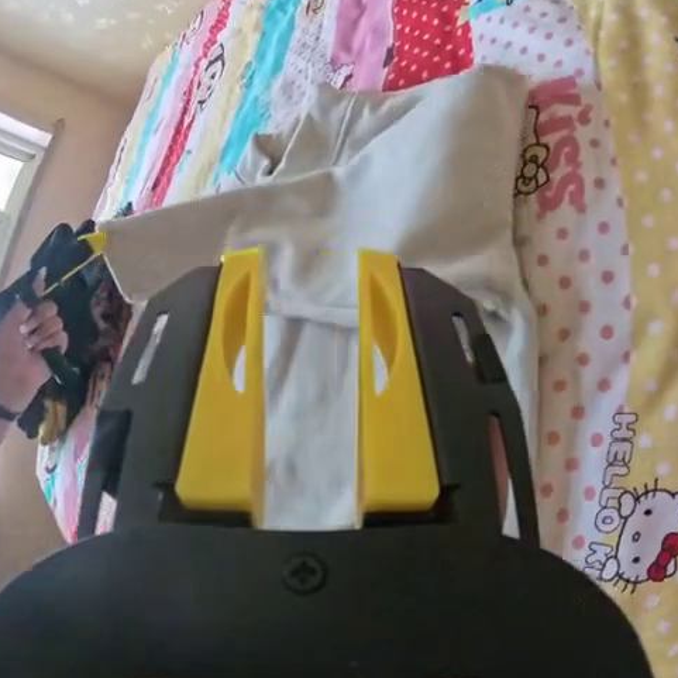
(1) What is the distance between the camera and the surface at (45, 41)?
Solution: It's roughly 105.1 centimeters from the lens.
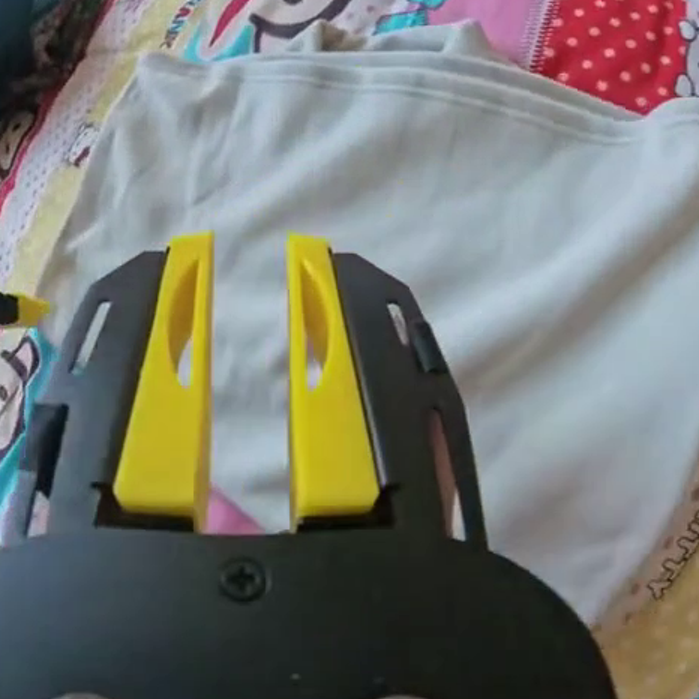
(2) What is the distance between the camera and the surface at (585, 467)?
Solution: It's roughly 20.9 centimeters from the lens.
